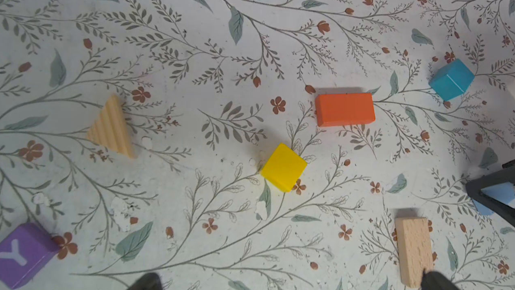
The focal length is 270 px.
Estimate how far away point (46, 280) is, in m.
0.209
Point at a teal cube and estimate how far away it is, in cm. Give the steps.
Location: (451, 80)
Endpoints: (440, 68), (463, 93)
Size in the image = sqrt((463 - 440)**2 + (93 - 68)**2) = 34 px
Real size ~ 3.7 cm
Depth = focal length * real size / size in the image = 270 * 3.7 / 34 = 29.4 cm
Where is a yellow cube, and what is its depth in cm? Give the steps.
Location: (284, 167)
Endpoints: (273, 184), (295, 153)
Size in the image = sqrt((295 - 273)**2 + (184 - 153)**2) = 38 px
Real size ~ 3.2 cm
Depth = focal length * real size / size in the image = 270 * 3.2 / 38 = 22.7 cm
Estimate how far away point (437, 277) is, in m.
0.087
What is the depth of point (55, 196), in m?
0.221
